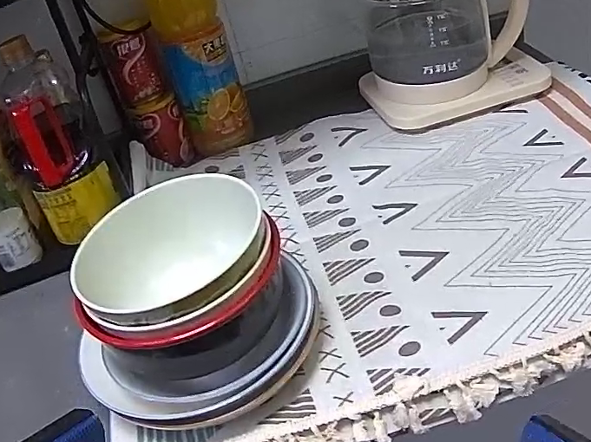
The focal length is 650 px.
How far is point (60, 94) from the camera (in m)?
0.61
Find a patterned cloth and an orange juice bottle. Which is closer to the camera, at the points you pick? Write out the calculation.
Patterned cloth: at (481, 258), depth ≈ 54.8 cm
Orange juice bottle: at (182, 4), depth ≈ 67.3 cm
Depths: 54.8 < 67.3
Answer: patterned cloth
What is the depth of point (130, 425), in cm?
49.1
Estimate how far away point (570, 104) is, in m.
0.71
